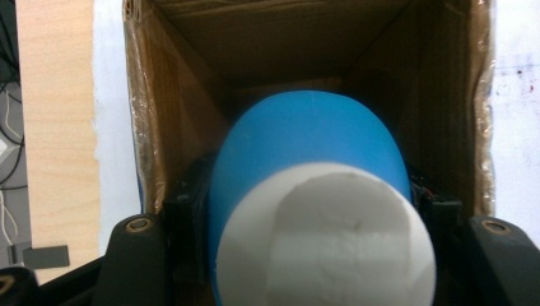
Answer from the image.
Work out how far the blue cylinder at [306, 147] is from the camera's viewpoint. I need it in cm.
6.8 cm
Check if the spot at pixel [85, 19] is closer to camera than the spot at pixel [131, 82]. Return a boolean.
False
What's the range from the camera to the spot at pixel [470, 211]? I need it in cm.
6.9 cm
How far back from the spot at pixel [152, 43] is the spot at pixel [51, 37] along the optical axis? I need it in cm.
18.4 cm
